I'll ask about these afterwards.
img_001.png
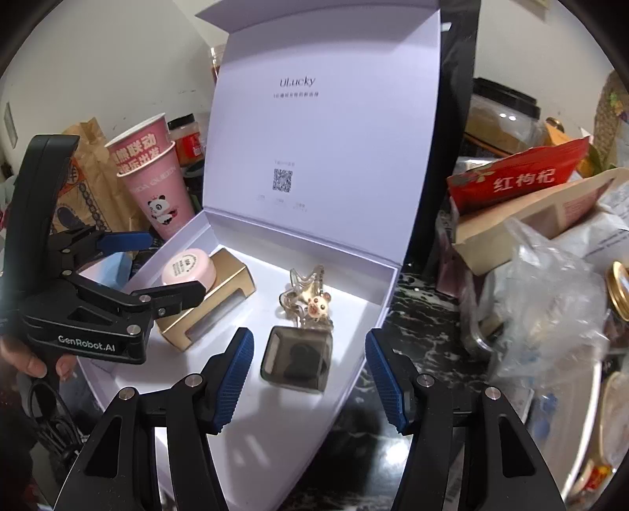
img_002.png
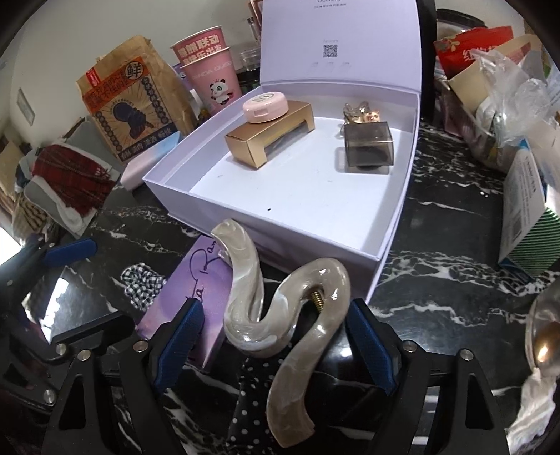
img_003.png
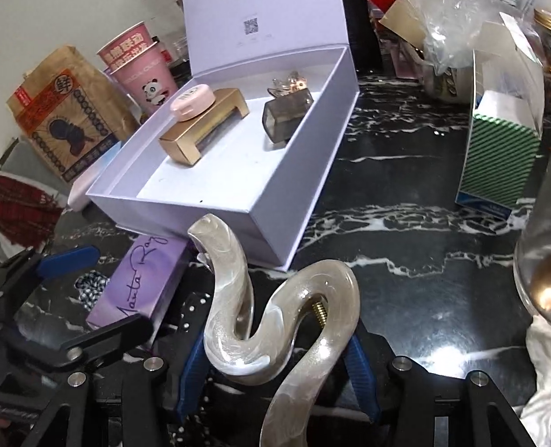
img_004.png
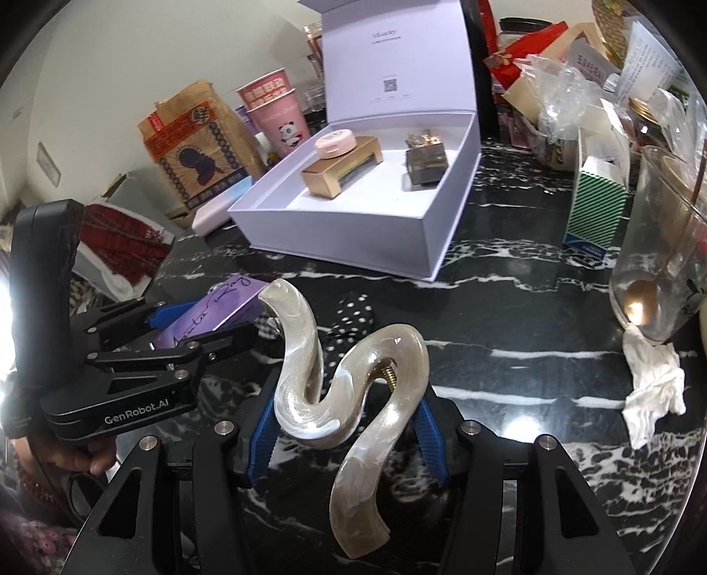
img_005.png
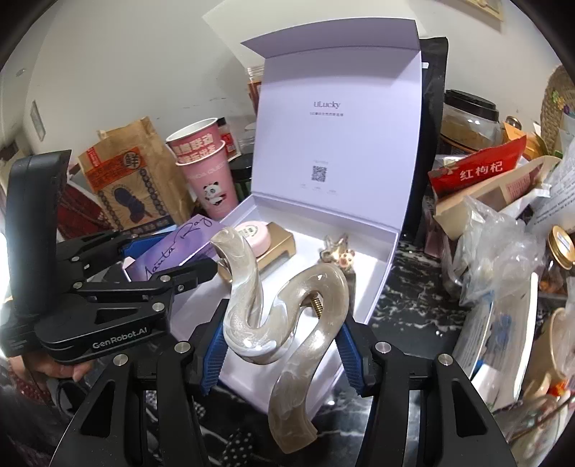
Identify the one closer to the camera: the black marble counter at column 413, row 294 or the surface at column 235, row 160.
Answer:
the black marble counter at column 413, row 294
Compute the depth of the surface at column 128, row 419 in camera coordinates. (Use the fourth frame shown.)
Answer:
8.0 centimeters
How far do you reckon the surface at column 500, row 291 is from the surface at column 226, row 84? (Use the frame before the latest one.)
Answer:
80.6 centimeters
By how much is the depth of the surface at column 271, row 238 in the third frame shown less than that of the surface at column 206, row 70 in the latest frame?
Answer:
25.6 centimeters
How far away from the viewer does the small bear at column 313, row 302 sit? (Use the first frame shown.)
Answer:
19.0 centimeters
